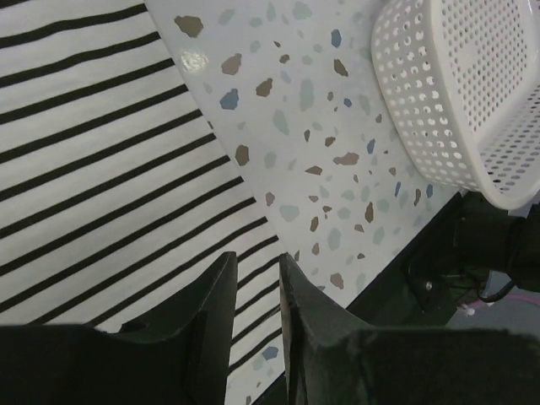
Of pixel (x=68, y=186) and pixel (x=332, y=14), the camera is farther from pixel (x=332, y=14).
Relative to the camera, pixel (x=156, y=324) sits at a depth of 7 centimeters.
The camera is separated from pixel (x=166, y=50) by 22 centimeters.
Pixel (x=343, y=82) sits 30 centimeters from the camera.
